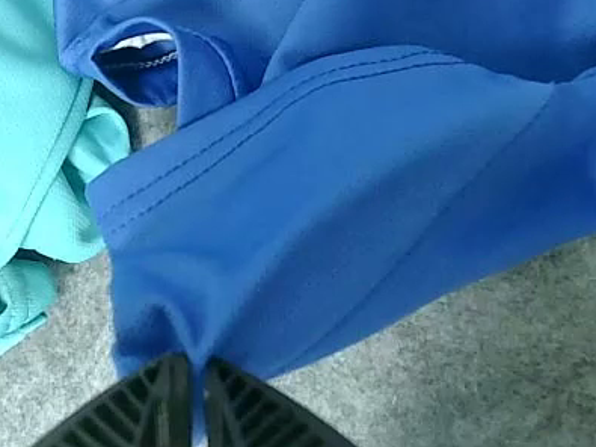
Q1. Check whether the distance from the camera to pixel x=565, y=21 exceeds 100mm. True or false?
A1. true

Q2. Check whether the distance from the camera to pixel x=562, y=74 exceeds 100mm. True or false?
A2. true

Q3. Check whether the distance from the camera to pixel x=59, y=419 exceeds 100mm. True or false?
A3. true

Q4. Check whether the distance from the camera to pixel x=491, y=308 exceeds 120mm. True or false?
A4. true

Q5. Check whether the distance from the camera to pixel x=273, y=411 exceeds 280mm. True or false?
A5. false

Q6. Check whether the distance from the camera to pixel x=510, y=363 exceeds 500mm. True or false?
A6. false

